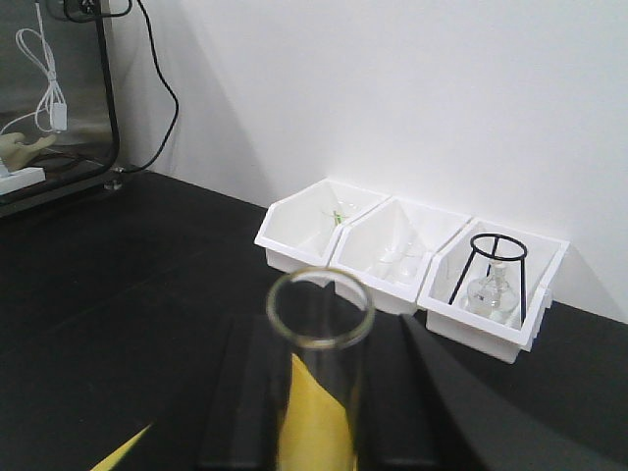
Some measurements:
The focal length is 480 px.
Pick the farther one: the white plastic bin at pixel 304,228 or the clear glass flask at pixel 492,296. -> the white plastic bin
